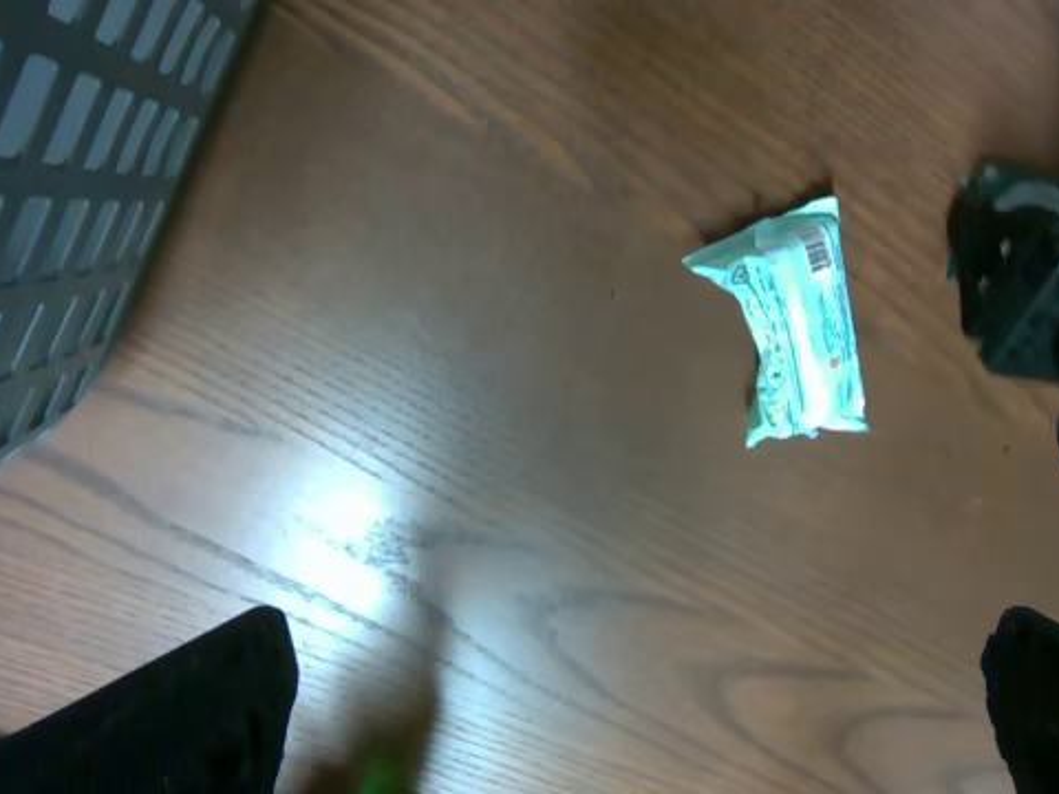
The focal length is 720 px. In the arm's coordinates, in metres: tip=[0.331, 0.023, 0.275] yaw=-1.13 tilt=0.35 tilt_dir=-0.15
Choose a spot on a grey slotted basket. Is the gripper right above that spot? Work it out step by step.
Grey slotted basket: pixel (71, 84)
Where the gripper would land: (522, 370)
Offset right in the image: about -0.126 m
Offset up in the image: about 0.099 m
Image right, in the arm's axes = (cos(yaw), sin(yaw)) = (cos(-1.13), sin(-1.13)) = (0.427, -0.904)
Image up, in the arm's axes = (-sin(yaw), cos(yaw)) = (0.904, 0.427)
Move = offset right * image right + offset up * image up = -0.126 * (0.427, -0.904) + 0.099 * (0.904, 0.427) = (0.036, 0.156) m
Goal = tip + move = (0.331, 0.023) + (0.036, 0.156) = (0.367, 0.179) m
Length of the move = sqrt(0.036^2 + 0.156^2) = 0.160 m
Lined up (within 0.02 m)? 0.160 >= 0.02, so no
